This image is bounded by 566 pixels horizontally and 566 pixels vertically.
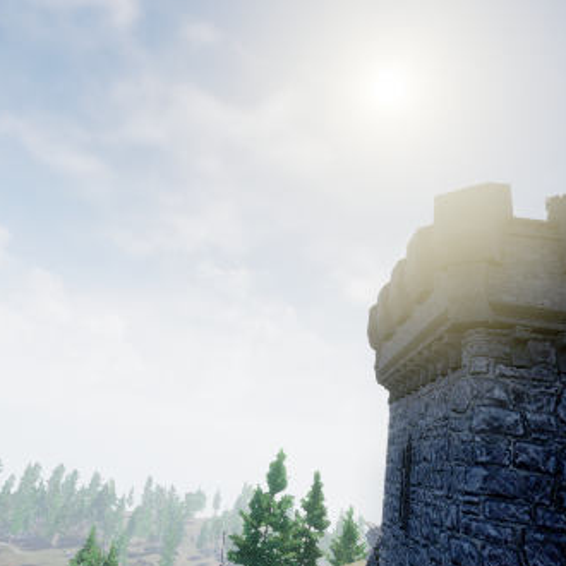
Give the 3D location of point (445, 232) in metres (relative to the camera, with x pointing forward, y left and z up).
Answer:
(13.04, -3.76, 1.21)

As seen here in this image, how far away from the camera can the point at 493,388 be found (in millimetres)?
12276

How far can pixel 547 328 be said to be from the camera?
12300mm

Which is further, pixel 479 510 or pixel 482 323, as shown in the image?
pixel 482 323

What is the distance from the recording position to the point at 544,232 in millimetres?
12870

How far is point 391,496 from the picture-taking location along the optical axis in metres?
19.1

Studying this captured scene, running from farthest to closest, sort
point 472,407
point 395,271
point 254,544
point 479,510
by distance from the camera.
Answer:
point 254,544 > point 395,271 > point 472,407 > point 479,510

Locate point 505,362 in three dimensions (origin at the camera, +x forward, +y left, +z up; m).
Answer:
(12.45, -4.85, -1.73)

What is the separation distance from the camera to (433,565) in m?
13.6

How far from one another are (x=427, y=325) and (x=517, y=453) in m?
3.97

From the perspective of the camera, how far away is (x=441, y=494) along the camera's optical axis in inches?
535

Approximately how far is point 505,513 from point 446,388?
3.39 meters

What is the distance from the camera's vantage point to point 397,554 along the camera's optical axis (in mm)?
17370

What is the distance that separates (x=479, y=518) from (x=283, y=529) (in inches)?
1090

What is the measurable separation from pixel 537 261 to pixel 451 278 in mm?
1896

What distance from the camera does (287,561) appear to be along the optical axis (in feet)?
116

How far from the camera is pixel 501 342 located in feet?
41.3

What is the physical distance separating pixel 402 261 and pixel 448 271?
475 centimetres

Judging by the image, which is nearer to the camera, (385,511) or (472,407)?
(472,407)

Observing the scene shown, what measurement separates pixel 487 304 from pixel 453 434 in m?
3.25

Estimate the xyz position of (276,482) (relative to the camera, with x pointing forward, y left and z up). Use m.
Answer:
(37.37, 0.52, -13.29)

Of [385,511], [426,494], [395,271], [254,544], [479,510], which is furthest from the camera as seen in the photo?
[254,544]
